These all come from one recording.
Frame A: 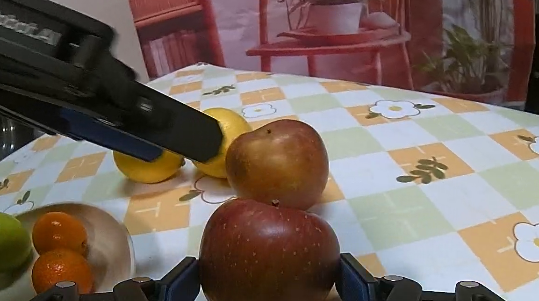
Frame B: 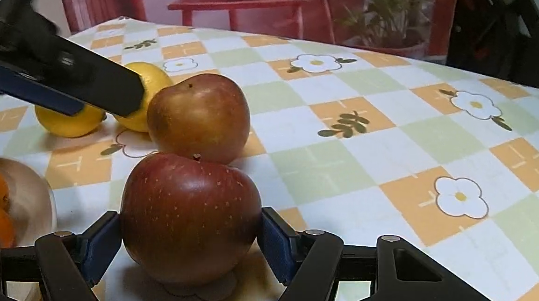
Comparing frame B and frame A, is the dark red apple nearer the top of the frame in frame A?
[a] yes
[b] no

[b] no

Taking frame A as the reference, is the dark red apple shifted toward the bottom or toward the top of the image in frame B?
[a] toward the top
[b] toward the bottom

[a] toward the top

